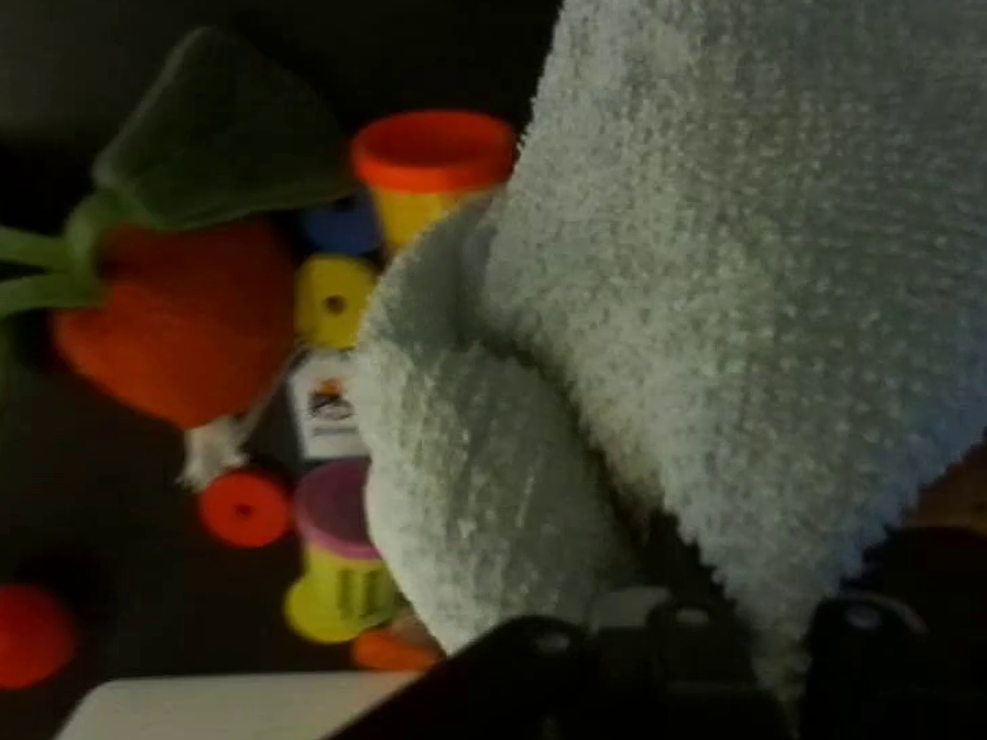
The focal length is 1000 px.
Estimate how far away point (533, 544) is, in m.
0.153
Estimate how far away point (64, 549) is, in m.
0.438
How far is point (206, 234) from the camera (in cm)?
33.6
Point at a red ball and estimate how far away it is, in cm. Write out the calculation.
Position in the image: (15, 631)
Edge pixels: (1, 688), (27, 585)
Apparent size = sqrt((27 - 1)^2 + (688 - 585)^2) = 106 px
True size ≈ 4.4 cm
Distance from the camera = focal length * true size / apparent size = 1000 * 4.4 / 106 = 41.5 cm
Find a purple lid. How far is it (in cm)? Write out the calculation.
Position in the image: (331, 488)
Edge pixels: (328, 463), (341, 555)
Apparent size = sqrt((341 - 328)^2 + (555 - 463)^2) = 93 px
True size ≈ 3.7 cm
Distance from the camera = focal length * true size / apparent size = 1000 * 3.7 / 93 = 39.8 cm
